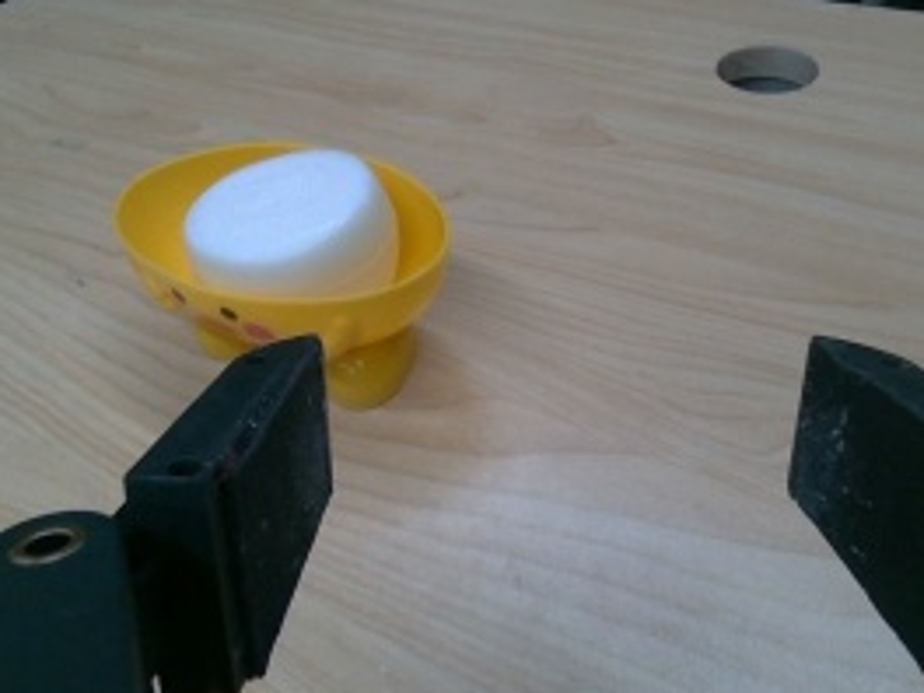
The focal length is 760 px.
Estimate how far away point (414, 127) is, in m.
0.38
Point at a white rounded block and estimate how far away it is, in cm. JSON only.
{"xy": [292, 218], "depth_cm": 23.0}
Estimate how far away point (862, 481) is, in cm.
8.7
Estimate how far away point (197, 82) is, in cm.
44.4
